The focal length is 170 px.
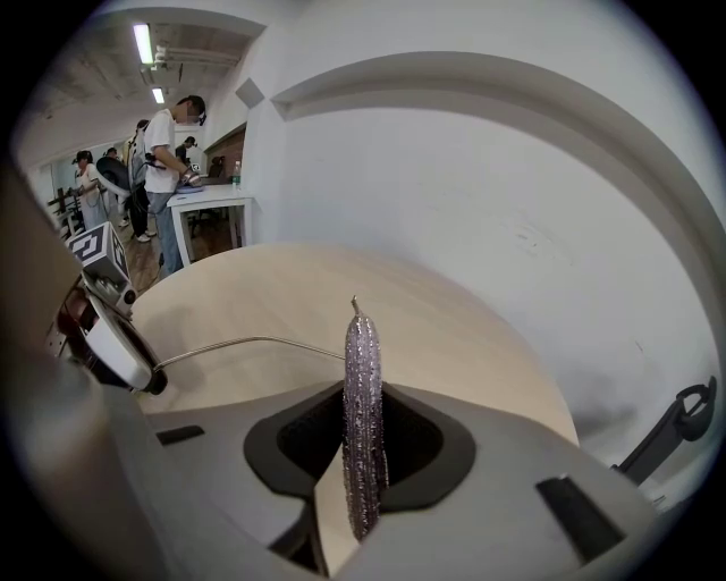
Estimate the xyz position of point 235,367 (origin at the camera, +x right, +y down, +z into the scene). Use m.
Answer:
(-0.180, 0.104, 0.193)

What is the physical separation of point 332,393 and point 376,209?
2.524ft

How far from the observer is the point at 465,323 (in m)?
0.407

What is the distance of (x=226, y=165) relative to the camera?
2.067m

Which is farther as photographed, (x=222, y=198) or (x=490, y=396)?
(x=222, y=198)

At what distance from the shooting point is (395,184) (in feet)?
2.059

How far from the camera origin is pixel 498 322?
17.97 inches

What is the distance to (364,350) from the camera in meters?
0.094

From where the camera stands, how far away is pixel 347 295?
0.388 meters

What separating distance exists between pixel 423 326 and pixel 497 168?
0.546m

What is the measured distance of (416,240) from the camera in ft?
2.143

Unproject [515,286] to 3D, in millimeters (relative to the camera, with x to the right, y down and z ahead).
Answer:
(506, -19, 469)

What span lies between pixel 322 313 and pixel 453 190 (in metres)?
0.582

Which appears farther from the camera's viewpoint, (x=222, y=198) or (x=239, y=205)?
(x=239, y=205)

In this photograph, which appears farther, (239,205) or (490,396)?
(239,205)

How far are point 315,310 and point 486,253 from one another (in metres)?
0.564

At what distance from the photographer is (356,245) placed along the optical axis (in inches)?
33.75
